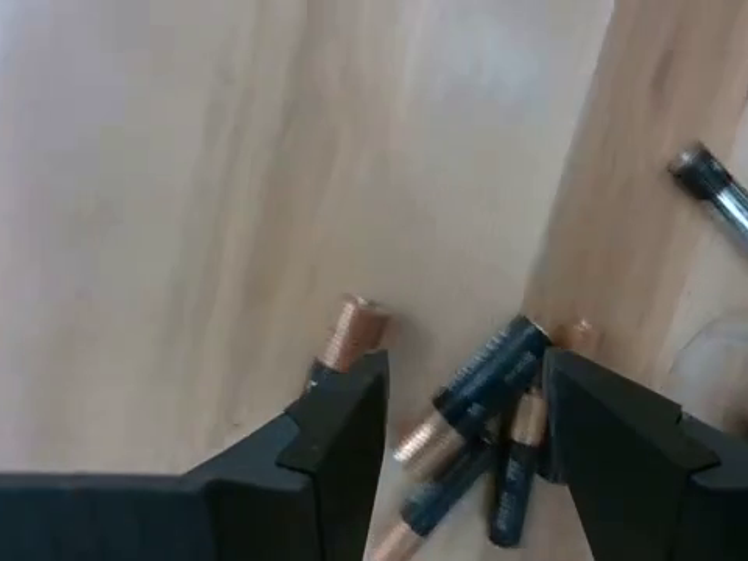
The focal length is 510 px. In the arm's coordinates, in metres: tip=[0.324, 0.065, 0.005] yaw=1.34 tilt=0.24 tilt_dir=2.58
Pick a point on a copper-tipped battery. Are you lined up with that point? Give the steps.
Copper-tipped battery: pixel (494, 376)
Going straight down, the gripper lands at: (459, 347)
Gap right in the picture ≈ 0.007 m
Gap up in the picture ≈ -0.005 m
Picture right, in the arm's axes = (cos(yaw), sin(yaw)) = (cos(1.34), sin(1.34)) = (0.229, 0.973)
Picture up, in the arm's axes = (-sin(yaw), cos(yaw)) = (-0.973, 0.229)
Move = gap right × picture right + gap up × picture up = 0.007 × (0.229, 0.973) + (-0.005) × (-0.973, 0.229) = (0.006, 0.006) m
New position = tip + move = (0.324, 0.065) + (0.006, 0.006) = (0.330, 0.071) m
Length of the move = √(0.006² + 0.006²) = 0.008 m
Lined up (within 0.02 m)? 0.008 < 0.02, so yes
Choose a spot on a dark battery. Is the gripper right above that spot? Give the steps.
Dark battery: pixel (515, 474)
Going straight down, the gripper lands at: (459, 347)
Gap right in the picture ≈ 0.014 m
Gap up in the picture ≈ -0.033 m
Picture right, in the arm's axes = (cos(yaw), sin(yaw)) = (cos(1.34), sin(1.34)) = (0.229, 0.973)
Picture up, in the arm's axes = (-sin(yaw), cos(yaw)) = (-0.973, 0.229)
Move = gap right × picture right + gap up × picture up = 0.014 × (0.229, 0.973) + (-0.033) × (-0.973, 0.229) = (0.035, 0.006) m
New position = tip + move = (0.324, 0.065) + (0.035, 0.006) = (0.359, 0.071) m
Length of the move = √(0.035² + 0.006²) = 0.036 m
Lined up (within 0.02 m)? 0.036 ≥ 0.02, so no
